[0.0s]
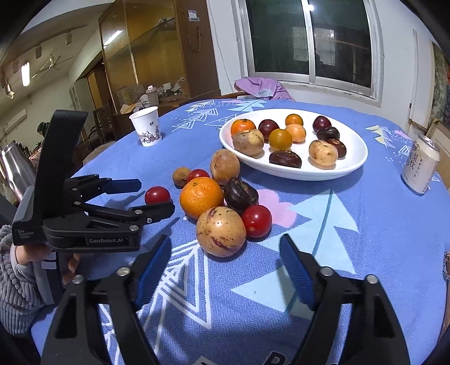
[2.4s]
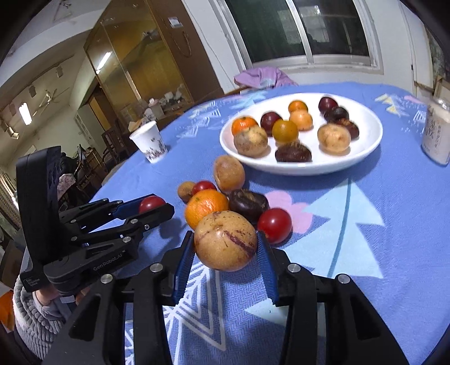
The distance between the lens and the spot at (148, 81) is 1195 mm.
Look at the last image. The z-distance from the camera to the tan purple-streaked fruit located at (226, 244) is 101 mm.
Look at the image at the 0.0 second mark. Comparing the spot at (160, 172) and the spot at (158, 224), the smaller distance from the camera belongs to the spot at (158, 224).
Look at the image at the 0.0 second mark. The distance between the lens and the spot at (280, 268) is 137 mm.
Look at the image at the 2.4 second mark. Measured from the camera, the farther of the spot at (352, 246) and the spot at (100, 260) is the spot at (352, 246).
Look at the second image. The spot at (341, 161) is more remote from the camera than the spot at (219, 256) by 34 mm.
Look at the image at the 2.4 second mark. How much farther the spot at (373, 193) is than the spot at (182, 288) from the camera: 60 mm.
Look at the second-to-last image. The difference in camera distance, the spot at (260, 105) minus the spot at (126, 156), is 146 mm.
